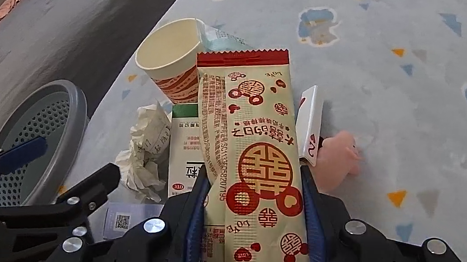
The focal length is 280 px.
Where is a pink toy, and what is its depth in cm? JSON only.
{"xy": [338, 159], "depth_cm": 18.9}
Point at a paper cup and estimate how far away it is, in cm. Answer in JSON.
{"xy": [166, 54], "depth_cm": 26.2}
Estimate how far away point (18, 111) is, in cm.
36.9
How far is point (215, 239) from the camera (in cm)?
8.9
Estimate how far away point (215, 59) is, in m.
0.135
